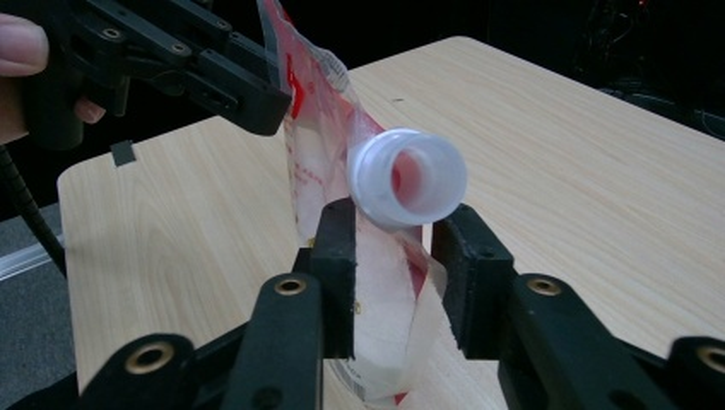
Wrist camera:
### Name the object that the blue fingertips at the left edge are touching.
The fingertips aren't blue; they're bare skin, on a black gripper.

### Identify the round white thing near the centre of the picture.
It is a hollow white plastic spout or cap on a clear and red plastic pouch.

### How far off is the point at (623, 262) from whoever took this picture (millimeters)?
The depth is 286 mm.

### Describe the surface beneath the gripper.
It is a light wood-grain tabletop with rounded corners.

